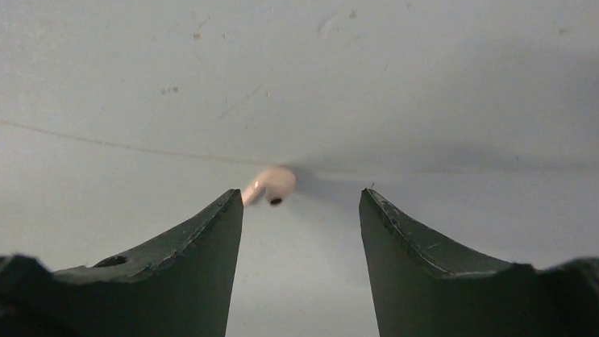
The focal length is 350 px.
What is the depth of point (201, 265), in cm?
8.8
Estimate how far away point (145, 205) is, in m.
0.171
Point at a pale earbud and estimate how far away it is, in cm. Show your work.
Pixel: (276, 179)
Edge pixels: (247, 186), (294, 185)
Apparent size = √((294 - 247)² + (186 - 185)²) = 47 px
Actual size ≈ 2.3 cm
Depth = focal length × actual size / apparent size = 350 × 2.3 / 47 = 17.1 cm
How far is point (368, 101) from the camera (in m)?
0.154
